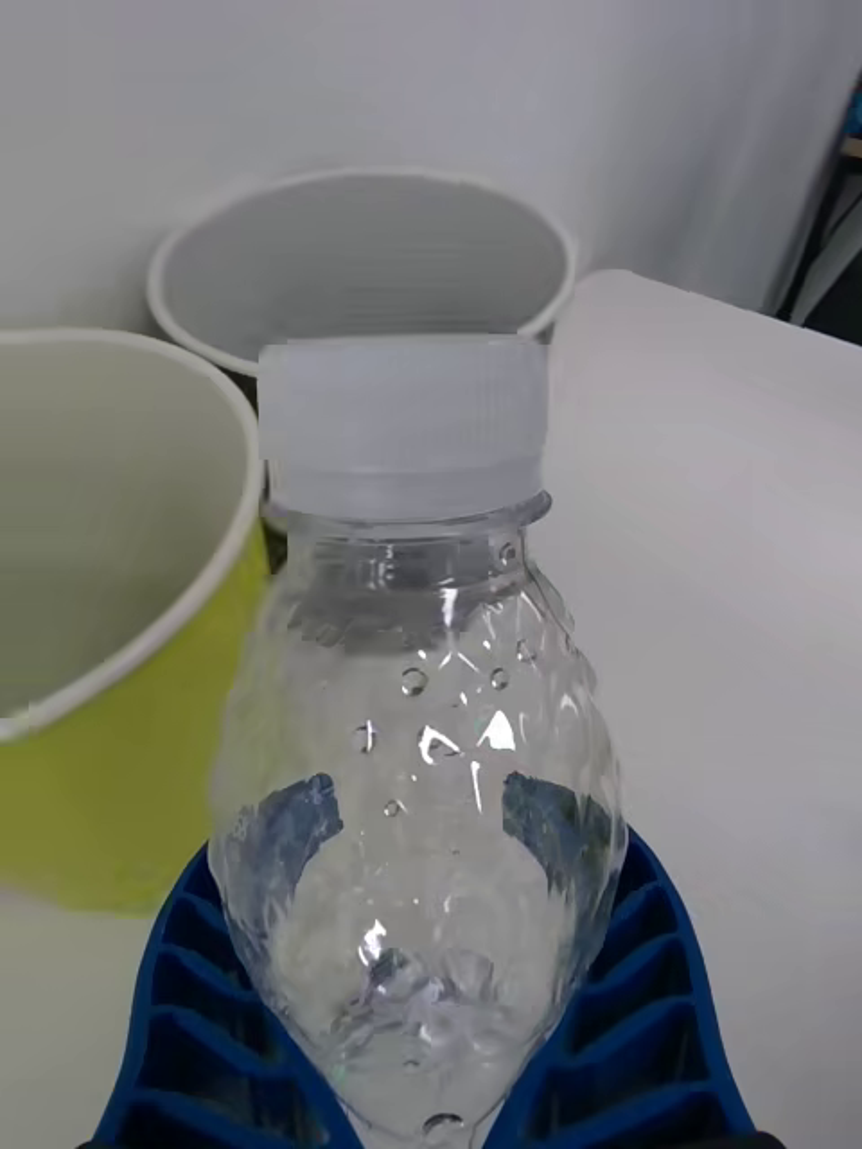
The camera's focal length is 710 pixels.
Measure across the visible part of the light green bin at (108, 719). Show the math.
Real span: about 28.9 cm
Edge pixels: (134, 336), (134, 916)
Span in the image = 916 - 336 = 580 px
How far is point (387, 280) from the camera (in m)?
0.439
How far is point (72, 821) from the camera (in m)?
0.243
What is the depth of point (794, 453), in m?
0.592
